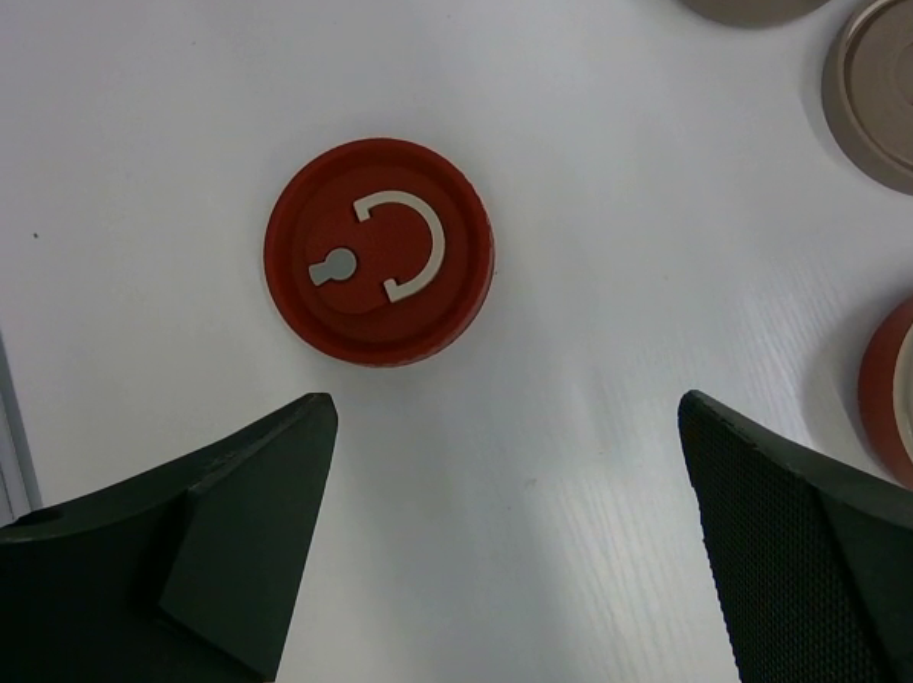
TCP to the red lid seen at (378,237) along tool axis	0.144 m
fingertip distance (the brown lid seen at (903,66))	0.296 m
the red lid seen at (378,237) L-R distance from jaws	0.061 m left
